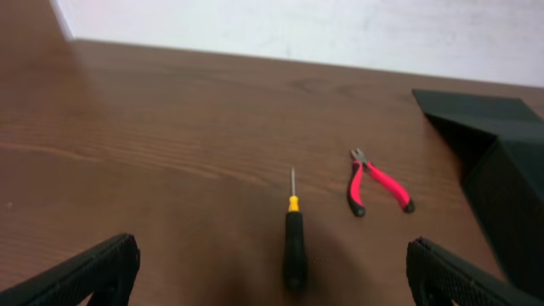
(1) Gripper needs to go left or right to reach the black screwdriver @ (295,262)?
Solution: right
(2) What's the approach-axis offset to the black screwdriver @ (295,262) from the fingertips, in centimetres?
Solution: 11.2cm
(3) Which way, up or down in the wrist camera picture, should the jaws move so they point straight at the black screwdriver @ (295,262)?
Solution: down
